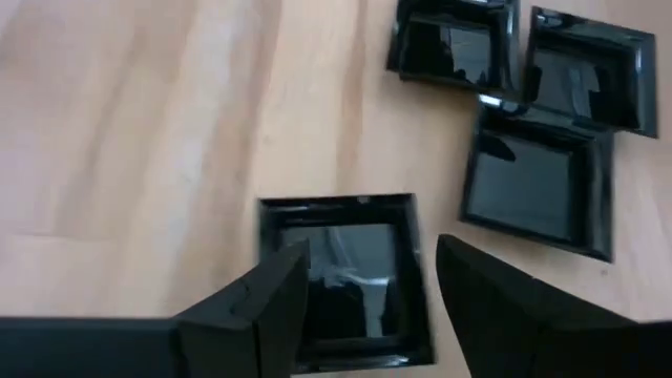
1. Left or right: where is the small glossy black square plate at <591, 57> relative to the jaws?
right
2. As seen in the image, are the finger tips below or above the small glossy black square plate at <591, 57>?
below
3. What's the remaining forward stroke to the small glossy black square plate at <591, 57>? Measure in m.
0.093
